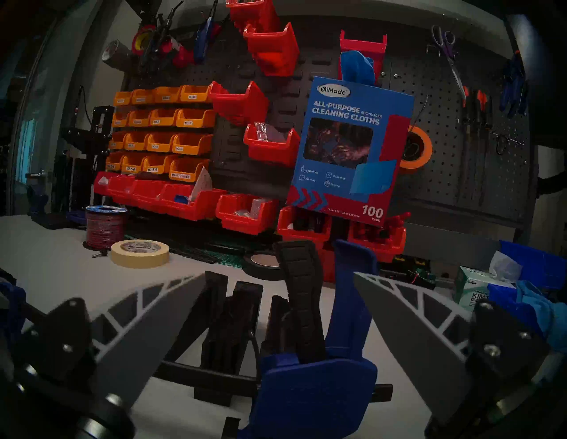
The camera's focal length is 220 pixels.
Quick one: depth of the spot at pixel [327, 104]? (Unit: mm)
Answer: Roughly 362 millimetres.
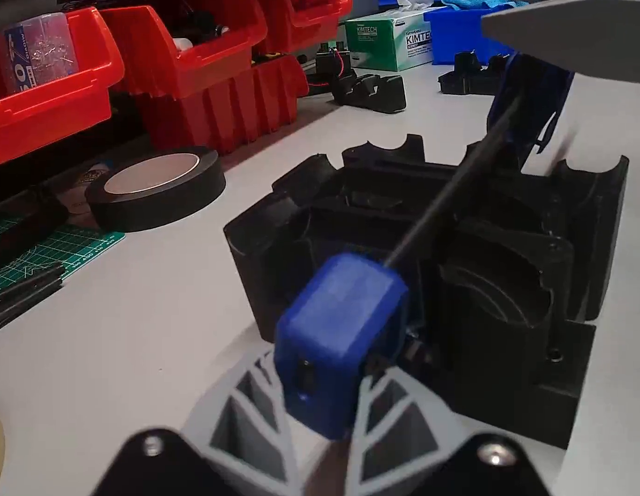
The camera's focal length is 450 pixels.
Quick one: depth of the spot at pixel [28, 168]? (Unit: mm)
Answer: Roughly 483 millimetres.
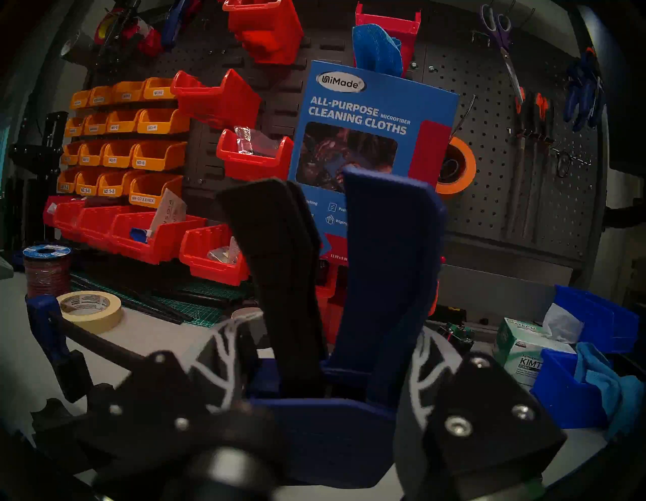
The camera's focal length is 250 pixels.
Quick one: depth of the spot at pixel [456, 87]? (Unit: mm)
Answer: Roughly 439 millimetres.
